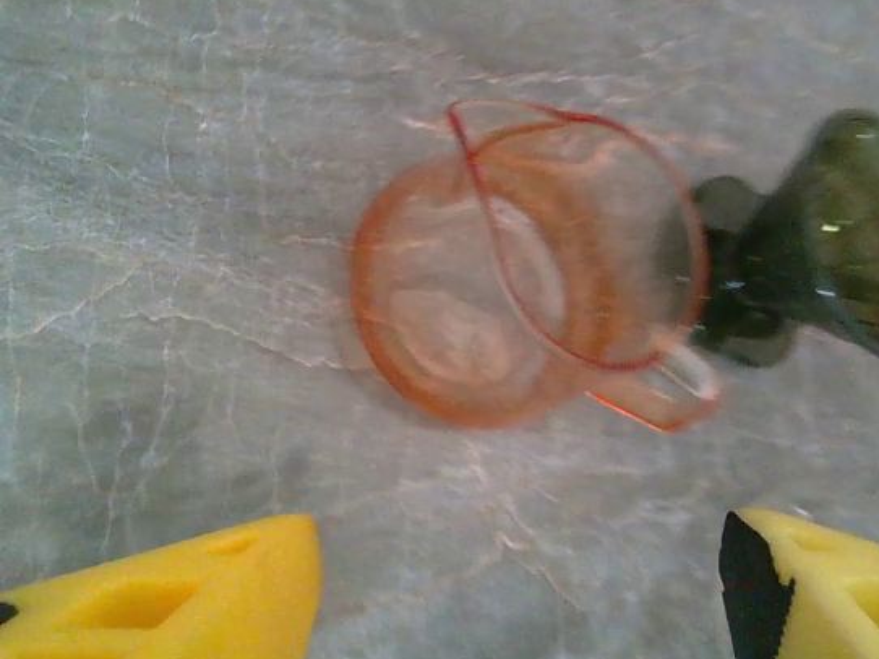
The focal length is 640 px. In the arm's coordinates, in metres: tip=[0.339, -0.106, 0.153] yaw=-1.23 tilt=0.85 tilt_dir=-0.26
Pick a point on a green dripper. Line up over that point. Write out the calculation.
Green dripper: at (860, 250)
Going straight down, the gripper lands at: (298, 493)
Offset right in the image ≈ 0.237 m
Offset up in the image ≈ 0.103 m
Image right, in the arm's axes = (cos(yaw), sin(yaw)) = (cos(-1.23), sin(-1.23)) = (0.334, -0.942)
Image up, in the arm's axes = (-sin(yaw), cos(yaw)) = (0.942, 0.334)
Move = offset right × image right + offset up × image up = 0.237 × (0.334, -0.942) + 0.103 × (0.942, 0.334) = (0.176, -0.189) m
Goal = tip + move = (0.339, -0.106) + (0.176, -0.189) = (0.515, -0.295) m
Length of the move = √(0.176² + (-0.189)²) = 0.258 m
Already lined up (within 0.02 m)? 0.258 ≥ 0.02, so no
